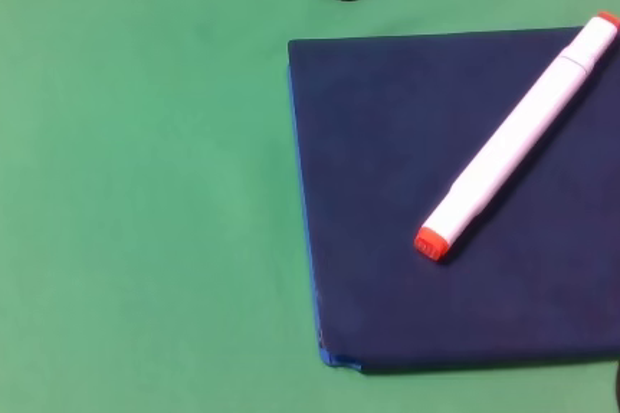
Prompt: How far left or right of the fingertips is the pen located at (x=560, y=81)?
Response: 15.0 cm to the right

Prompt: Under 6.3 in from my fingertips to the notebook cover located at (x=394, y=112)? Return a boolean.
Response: false

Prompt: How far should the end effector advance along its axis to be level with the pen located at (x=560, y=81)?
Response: roughly 27.3 cm

